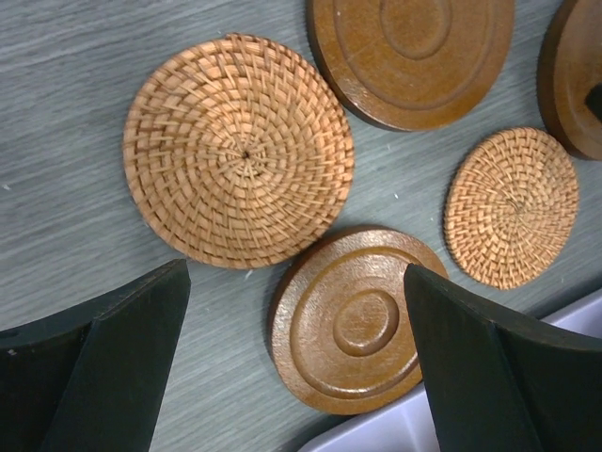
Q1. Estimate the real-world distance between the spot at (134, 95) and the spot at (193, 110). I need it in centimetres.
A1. About 2.5 centimetres

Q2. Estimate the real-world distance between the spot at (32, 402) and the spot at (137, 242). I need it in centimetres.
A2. About 11.4 centimetres

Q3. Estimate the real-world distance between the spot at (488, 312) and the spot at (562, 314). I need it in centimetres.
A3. About 19.9 centimetres

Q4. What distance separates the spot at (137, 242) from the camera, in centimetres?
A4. About 17.0 centimetres

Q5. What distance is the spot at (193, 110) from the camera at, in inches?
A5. About 6.3 inches

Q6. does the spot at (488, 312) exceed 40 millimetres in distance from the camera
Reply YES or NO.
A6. YES

